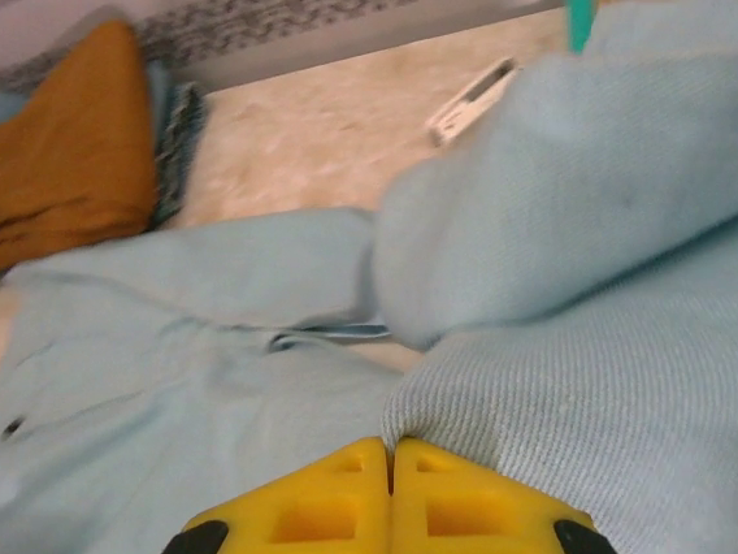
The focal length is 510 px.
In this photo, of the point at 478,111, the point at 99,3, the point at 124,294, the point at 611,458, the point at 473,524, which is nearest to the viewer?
the point at 473,524

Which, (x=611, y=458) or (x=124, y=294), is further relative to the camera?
(x=124, y=294)

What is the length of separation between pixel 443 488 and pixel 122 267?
20.28 inches

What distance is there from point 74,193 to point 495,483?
544mm

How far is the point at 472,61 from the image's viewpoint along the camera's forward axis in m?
0.513

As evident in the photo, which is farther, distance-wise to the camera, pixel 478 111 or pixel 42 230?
pixel 42 230

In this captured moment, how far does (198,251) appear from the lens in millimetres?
494

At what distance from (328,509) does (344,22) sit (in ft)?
1.941

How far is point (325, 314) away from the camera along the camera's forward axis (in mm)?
413

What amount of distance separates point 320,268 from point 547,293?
32.2 cm

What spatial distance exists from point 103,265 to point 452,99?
383 mm

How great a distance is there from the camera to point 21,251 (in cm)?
55.9

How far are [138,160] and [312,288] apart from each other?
245mm

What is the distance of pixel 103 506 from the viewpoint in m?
0.412

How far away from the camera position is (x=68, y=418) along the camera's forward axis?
472 mm

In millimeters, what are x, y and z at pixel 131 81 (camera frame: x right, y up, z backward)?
(-257, 212, -556)

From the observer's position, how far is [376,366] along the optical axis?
15.24 inches

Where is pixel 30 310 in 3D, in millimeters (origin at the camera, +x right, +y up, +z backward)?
(-376, -37, -573)

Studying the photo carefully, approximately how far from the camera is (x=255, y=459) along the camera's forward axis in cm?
37.3

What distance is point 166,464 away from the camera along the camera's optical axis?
0.408 m

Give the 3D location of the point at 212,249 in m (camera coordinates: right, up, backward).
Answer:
(-0.149, 0.027, -0.490)

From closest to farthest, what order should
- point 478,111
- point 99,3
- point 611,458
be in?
point 611,458 → point 478,111 → point 99,3

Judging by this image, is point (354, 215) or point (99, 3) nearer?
point (354, 215)
